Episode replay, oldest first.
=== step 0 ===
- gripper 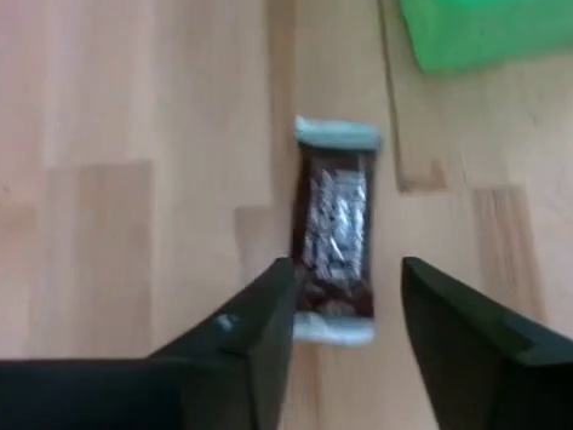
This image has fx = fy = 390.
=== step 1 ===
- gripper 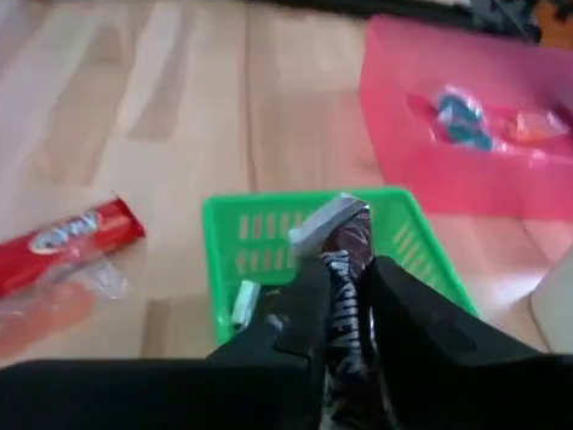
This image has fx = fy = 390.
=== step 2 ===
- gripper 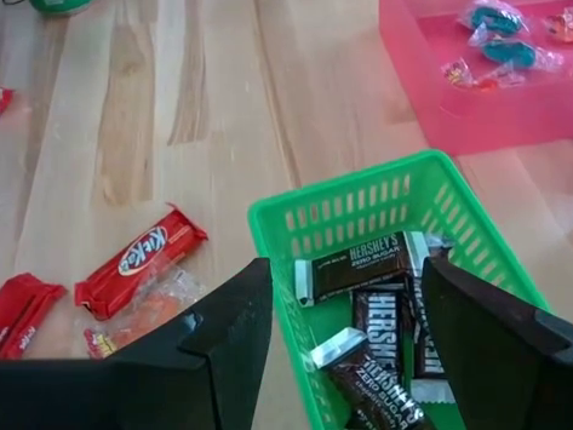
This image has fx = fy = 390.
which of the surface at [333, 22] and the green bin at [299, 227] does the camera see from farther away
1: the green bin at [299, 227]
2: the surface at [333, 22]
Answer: 2
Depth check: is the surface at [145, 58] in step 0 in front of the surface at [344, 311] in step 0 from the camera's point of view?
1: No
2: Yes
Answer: 1
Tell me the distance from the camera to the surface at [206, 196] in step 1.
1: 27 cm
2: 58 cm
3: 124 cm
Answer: 1
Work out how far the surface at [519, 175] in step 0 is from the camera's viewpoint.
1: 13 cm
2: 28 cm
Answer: 1
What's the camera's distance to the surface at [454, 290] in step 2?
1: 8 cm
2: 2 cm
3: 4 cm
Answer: 1
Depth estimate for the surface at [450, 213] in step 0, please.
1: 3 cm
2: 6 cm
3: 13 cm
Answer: 3
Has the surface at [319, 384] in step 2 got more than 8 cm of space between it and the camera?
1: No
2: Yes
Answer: 2
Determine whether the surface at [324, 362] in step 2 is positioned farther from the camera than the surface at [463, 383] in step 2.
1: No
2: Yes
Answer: 2
